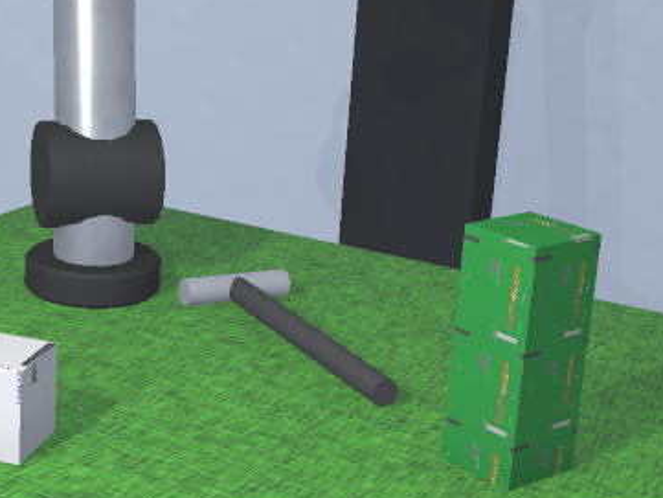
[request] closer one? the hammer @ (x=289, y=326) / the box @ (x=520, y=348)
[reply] Looks like the box.
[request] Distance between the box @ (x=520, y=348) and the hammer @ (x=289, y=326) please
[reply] Close to 32.2 centimeters.
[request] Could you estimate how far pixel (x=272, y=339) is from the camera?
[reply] About 137.0 centimeters.
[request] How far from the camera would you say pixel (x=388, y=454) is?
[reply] It's about 114.9 centimeters away.
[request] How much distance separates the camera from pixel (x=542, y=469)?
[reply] Pixel (x=542, y=469) sits about 112.7 centimeters away.
